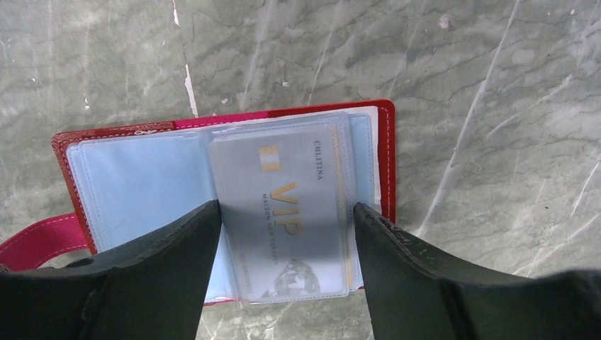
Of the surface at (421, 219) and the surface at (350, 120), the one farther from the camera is the surface at (421, 219).
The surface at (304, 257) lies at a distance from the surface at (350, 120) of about 2.8 inches.
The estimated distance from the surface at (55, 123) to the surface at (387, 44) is 6.2 inches.
